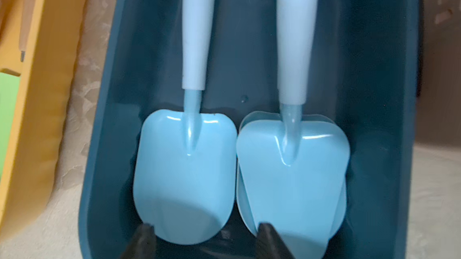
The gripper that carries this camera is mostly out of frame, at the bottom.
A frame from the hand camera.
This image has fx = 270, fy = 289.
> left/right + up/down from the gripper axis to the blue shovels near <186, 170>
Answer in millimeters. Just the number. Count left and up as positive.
(14, -45)
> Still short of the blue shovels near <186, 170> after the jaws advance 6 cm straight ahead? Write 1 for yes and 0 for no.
1
